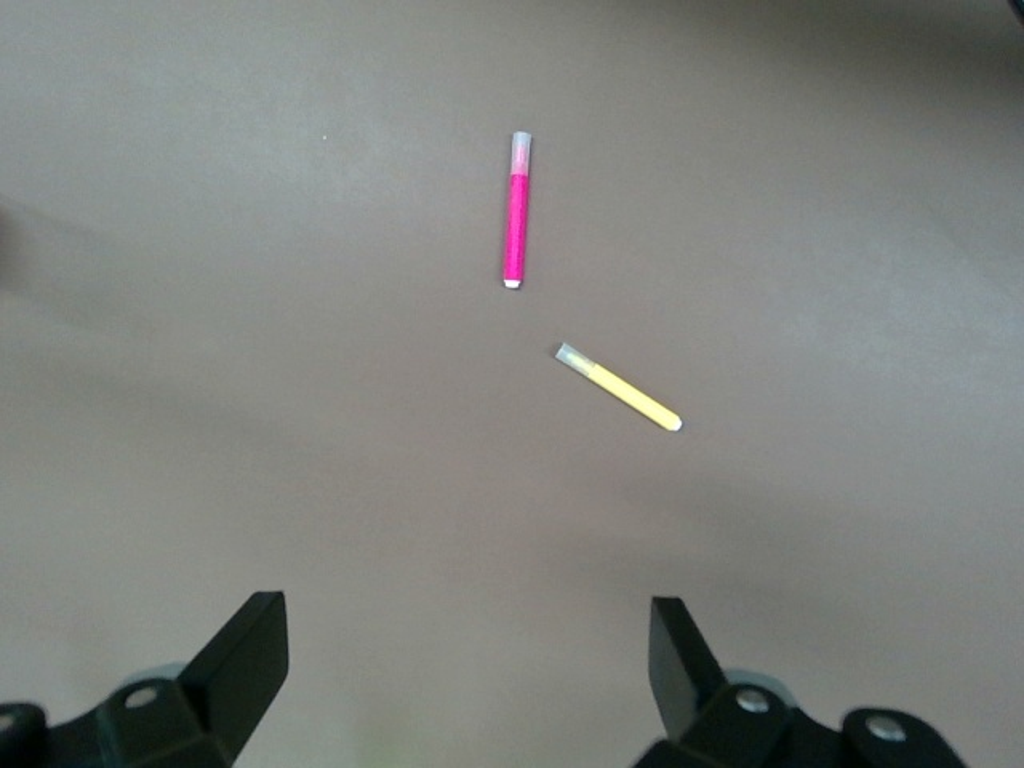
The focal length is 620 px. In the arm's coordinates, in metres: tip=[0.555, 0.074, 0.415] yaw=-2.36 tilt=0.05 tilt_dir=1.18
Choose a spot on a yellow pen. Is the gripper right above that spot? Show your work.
Yellow pen: pixel (620, 389)
Going straight down, the gripper lands at: (521, 389)
Gap right in the picture ≈ 0.091 m
Gap up in the picture ≈ 0.000 m
Picture right, in the arm's axes = (cos(yaw), sin(yaw)) = (cos(-2.36), sin(-2.36)) = (-0.710, -0.704)
Picture up, in the arm's axes = (-sin(yaw), cos(yaw)) = (0.704, -0.710)
Move = gap right · picture right + gap up · picture up = 0.091 · (-0.710, -0.704) + 0.000 · (0.704, -0.710) = (-0.065, -0.064) m
Target = tip + move = (0.555, 0.074) + (-0.065, -0.064) = (0.490, 0.010) m
Length of the move = √((-0.065)² + (-0.064)²) = 0.091 m
Lined up (within 0.02 m)? 0.091 ≥ 0.02, so no
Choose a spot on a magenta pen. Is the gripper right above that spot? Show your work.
Magenta pen: pixel (516, 213)
Going straight down, the gripper lands at: (521, 389)
Gap right in the picture ≈ -0.002 m
Gap up in the picture ≈ 0.158 m
Picture right, in the arm's axes = (cos(yaw), sin(yaw)) = (cos(-2.36), sin(-2.36)) = (-0.710, -0.704)
Picture up, in the arm's axes = (-sin(yaw), cos(yaw)) = (0.704, -0.710)
Move = gap right · picture right + gap up · picture up = -0.002 · (-0.710, -0.704) + 0.158 · (0.704, -0.710) = (0.113, -0.111) m
Target = tip + move = (0.555, 0.074) + (0.113, -0.111) = (0.668, -0.037) m
Length of the move = √(0.113² + (-0.111)²) = 0.158 m
Lined up (within 0.02 m)? 0.158 ≥ 0.02, so no
